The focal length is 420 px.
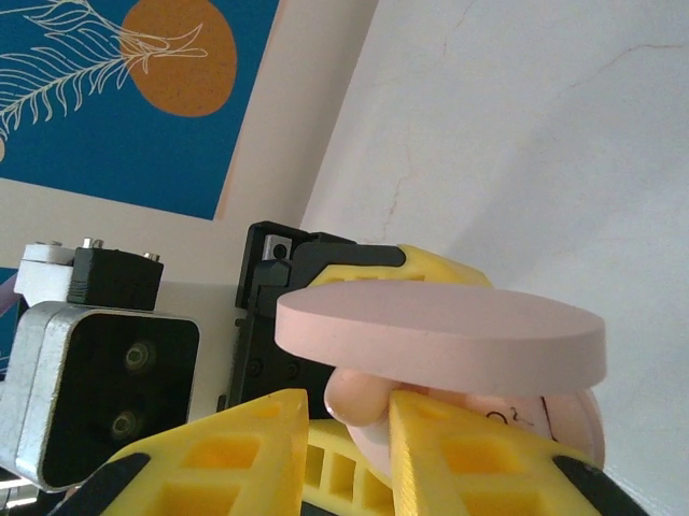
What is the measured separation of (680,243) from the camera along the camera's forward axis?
0.315 metres

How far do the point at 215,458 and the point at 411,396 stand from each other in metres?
0.039

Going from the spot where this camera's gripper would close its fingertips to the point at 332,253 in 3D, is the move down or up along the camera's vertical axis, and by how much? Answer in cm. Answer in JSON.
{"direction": "up", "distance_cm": 3.5}

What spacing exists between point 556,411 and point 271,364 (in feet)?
0.348

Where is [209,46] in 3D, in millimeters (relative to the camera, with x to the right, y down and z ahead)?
(-188, -300, 599)

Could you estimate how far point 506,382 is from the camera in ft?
0.225

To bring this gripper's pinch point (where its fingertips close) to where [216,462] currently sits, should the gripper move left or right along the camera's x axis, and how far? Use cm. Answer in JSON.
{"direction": "left", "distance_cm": 2.3}

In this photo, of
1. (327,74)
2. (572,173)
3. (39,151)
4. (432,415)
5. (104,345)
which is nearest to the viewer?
(432,415)

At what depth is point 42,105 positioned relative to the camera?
0.524 meters

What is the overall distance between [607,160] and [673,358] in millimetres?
168

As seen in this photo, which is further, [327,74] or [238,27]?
[327,74]

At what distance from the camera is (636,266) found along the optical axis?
33.5 cm

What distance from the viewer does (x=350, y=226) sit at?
62.2cm

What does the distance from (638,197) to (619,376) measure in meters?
0.146

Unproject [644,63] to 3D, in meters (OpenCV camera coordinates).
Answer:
(0.255, -0.162, 0.352)

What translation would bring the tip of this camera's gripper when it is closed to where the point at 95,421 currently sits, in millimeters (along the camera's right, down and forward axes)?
(-66, 10, 16)

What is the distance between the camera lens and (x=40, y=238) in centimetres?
57.6

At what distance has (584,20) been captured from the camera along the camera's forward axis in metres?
0.397

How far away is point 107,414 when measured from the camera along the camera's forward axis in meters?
0.112

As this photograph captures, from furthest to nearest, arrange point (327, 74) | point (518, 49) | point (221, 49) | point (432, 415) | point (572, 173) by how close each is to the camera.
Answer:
1. point (327, 74)
2. point (221, 49)
3. point (518, 49)
4. point (572, 173)
5. point (432, 415)

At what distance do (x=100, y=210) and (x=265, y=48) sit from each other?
1.125 feet

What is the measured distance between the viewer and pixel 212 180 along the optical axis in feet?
2.211

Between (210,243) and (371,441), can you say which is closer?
(371,441)

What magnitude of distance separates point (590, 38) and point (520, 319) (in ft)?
1.402

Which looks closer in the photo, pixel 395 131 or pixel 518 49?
pixel 518 49

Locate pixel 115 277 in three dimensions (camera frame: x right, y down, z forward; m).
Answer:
(-0.069, 0.007, 0.129)

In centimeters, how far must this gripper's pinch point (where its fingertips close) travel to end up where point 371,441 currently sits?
0.9
